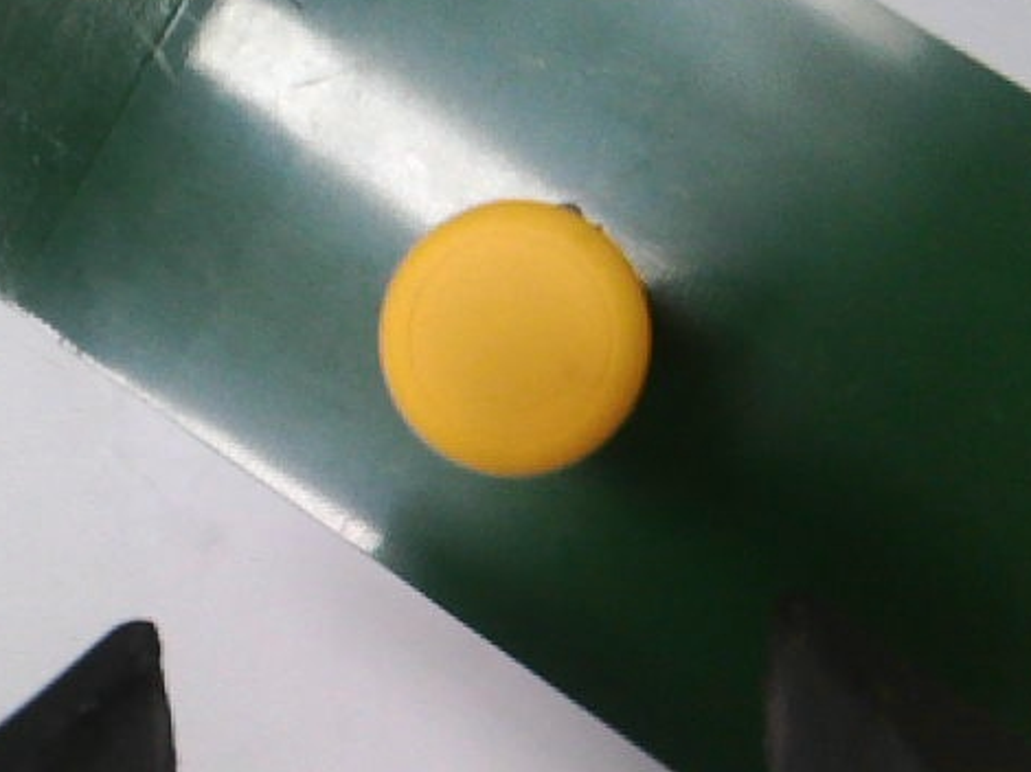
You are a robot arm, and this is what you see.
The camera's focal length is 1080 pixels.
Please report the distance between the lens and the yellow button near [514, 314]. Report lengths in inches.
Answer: It's about 5.8in away.
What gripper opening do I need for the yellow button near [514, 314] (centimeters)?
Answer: The yellow button near [514, 314]: about 3.8cm.
